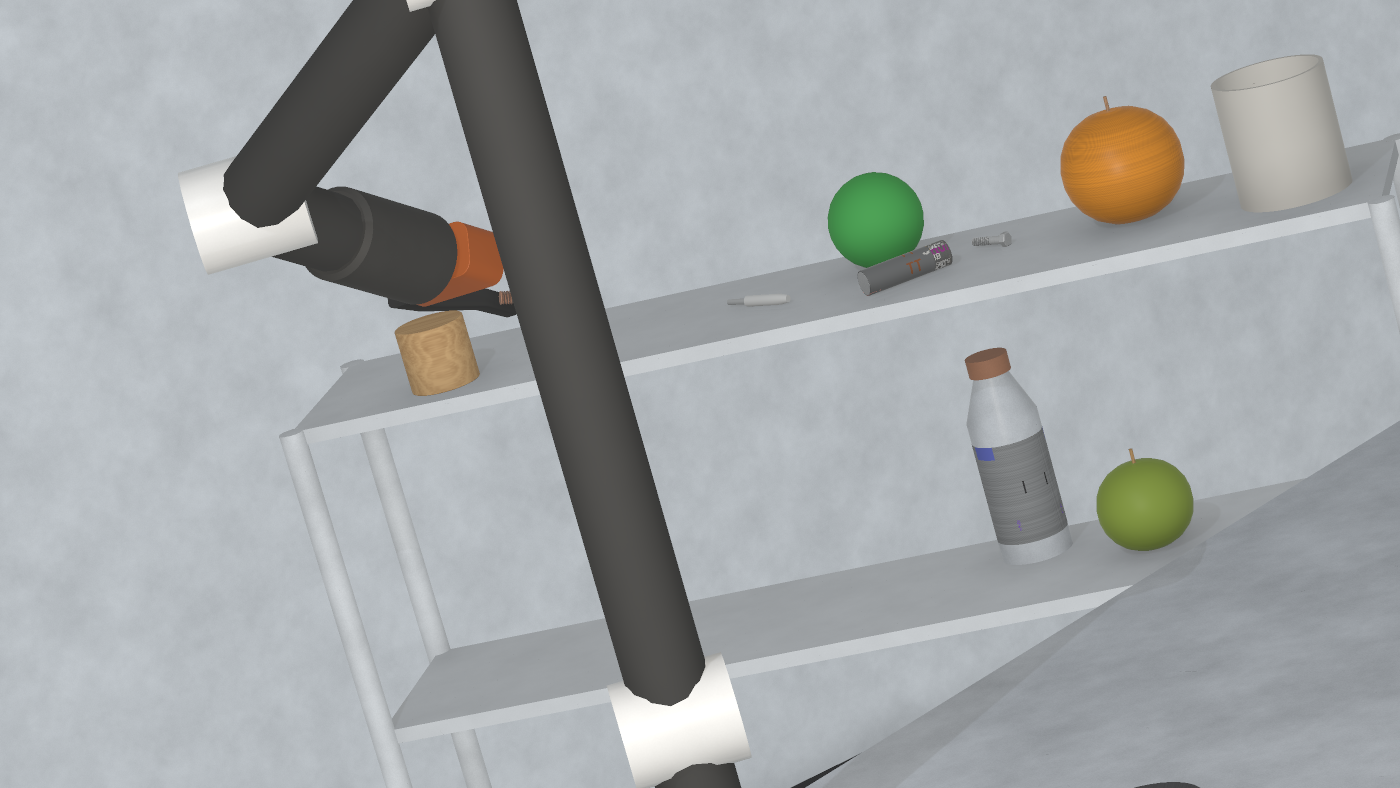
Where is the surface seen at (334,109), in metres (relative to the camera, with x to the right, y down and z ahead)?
(-0.183, -0.143, 2.477)

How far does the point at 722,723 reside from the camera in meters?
2.47

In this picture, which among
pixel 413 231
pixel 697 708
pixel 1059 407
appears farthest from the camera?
pixel 1059 407

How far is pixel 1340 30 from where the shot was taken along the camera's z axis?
560.4 centimetres

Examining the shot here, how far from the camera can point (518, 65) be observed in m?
2.38

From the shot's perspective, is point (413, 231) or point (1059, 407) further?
point (1059, 407)

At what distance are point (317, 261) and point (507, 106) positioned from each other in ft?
0.93

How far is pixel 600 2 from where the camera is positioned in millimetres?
5081

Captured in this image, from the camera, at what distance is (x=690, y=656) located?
247.3 centimetres

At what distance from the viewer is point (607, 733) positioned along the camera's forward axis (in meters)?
5.15

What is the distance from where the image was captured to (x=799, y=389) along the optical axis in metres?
5.25

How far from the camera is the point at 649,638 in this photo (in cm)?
246.2

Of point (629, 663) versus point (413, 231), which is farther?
point (413, 231)

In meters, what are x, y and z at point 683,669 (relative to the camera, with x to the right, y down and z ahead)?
(-0.008, 0.138, 2.471)

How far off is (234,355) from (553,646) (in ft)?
4.53

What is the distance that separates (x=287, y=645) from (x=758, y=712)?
0.57 metres

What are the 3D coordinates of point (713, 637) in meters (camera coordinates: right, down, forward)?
(0.010, 0.172, 3.487)

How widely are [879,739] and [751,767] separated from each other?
165 millimetres

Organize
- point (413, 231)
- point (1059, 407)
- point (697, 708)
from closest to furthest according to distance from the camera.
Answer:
point (697, 708) → point (413, 231) → point (1059, 407)

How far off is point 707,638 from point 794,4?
1.82 metres

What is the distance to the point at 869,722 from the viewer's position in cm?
532.4

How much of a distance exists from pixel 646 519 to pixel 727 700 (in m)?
0.10

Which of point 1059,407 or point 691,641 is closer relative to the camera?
point 691,641
